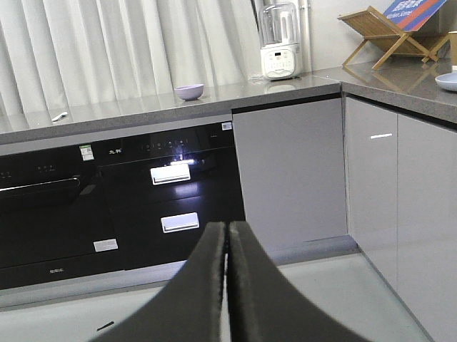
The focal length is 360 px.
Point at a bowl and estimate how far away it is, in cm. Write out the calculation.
Location: (189, 90)
Endpoints: (176, 94), (203, 91)
Span in pixels = sqrt((203 - 176)^2 + (94 - 91)^2) = 27 px
True span ≈ 11.3 cm
Distance from the camera = focal length * true span / span in pixels = 360 * 11.3 / 27 = 150.7 cm
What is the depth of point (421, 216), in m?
0.998
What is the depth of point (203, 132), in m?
1.471
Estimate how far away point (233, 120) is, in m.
1.460
